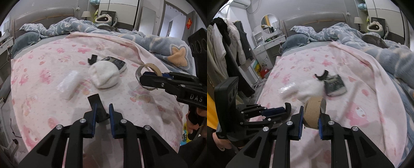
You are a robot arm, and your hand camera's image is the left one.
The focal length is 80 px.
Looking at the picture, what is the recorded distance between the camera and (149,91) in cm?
18.6

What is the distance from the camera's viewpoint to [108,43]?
0.311 meters

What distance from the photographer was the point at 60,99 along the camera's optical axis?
142 millimetres

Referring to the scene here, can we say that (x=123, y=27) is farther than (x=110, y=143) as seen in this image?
Yes

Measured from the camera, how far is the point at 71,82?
0.475 feet

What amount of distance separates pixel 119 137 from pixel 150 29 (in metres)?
2.490

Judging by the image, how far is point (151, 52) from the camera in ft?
0.906

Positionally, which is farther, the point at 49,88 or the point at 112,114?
the point at 49,88

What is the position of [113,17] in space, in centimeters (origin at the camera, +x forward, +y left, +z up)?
(140.7, -25.4, 167.2)

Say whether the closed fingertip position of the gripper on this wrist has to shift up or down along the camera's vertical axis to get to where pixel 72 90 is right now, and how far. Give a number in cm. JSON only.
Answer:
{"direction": "up", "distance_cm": 2.5}

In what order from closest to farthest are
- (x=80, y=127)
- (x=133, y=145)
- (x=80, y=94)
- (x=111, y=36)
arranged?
1. (x=133, y=145)
2. (x=80, y=127)
3. (x=80, y=94)
4. (x=111, y=36)

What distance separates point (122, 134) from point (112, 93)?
0.352 feet

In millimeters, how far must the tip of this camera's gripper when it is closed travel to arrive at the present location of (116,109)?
29

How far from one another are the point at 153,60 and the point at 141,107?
7.79 inches

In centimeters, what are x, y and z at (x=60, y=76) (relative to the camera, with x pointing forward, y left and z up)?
(18.8, 11.2, 2.3)

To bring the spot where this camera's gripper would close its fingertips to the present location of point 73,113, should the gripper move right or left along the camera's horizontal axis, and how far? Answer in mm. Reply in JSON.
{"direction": "left", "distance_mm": 51}

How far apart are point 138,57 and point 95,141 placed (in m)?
0.301

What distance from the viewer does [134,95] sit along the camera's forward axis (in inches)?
6.70

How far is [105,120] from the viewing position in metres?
0.124

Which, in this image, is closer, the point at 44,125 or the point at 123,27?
the point at 44,125

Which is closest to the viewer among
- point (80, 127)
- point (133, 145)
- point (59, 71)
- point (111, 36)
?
point (133, 145)

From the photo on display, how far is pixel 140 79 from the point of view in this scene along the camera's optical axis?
11.6 cm

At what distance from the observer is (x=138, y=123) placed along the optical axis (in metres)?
0.121

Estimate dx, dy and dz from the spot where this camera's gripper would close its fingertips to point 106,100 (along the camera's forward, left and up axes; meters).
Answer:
(0.024, -0.007, 0.006)

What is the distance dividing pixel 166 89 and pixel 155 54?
0.259 m

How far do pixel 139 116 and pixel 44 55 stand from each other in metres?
0.413

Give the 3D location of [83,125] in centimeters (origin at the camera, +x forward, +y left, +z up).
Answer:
(7.1, 2.0, -4.0)
